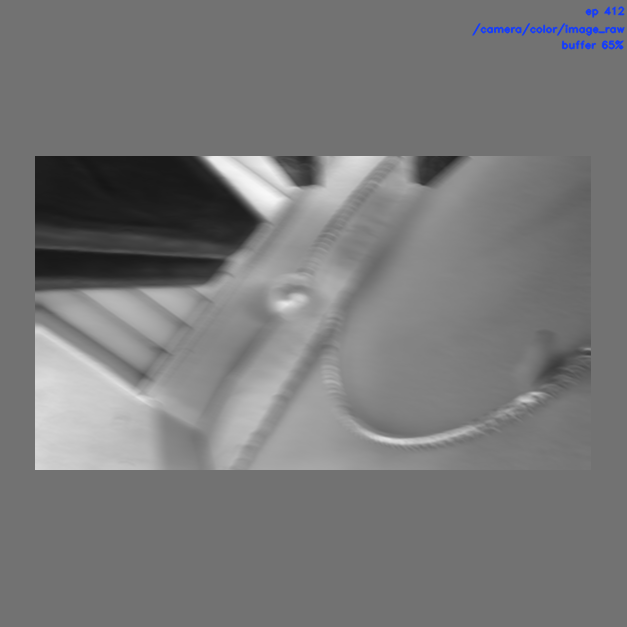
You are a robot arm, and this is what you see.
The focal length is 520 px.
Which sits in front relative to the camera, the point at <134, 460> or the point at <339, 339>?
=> the point at <339, 339>
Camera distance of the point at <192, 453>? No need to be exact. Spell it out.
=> eight inches
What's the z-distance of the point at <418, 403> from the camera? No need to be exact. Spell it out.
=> five inches
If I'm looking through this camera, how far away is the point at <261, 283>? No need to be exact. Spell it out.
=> eight inches
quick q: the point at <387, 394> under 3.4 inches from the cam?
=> no
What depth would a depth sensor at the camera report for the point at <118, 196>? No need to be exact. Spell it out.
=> four inches
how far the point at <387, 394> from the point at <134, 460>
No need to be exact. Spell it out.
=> eight inches
